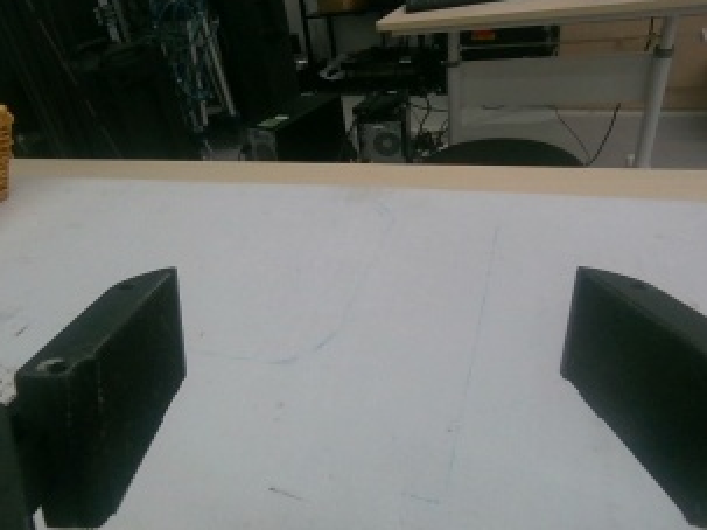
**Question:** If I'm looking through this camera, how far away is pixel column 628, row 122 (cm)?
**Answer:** around 197.2cm

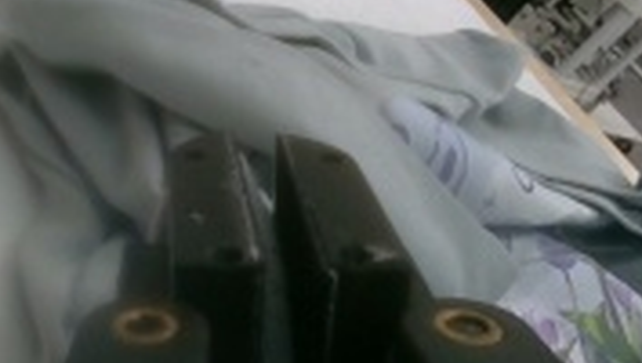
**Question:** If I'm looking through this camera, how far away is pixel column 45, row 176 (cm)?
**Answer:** around 18.2cm

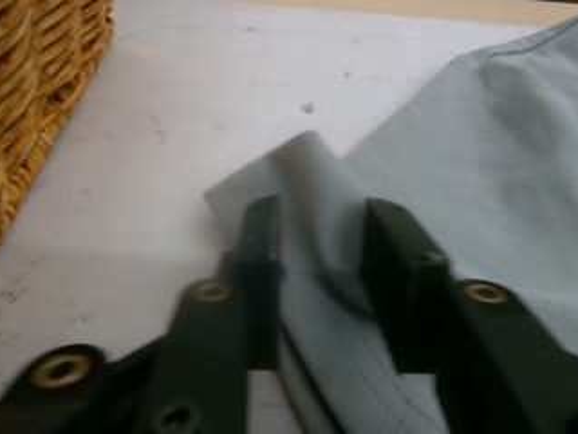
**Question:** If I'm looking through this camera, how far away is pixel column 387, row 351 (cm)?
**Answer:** around 8.6cm

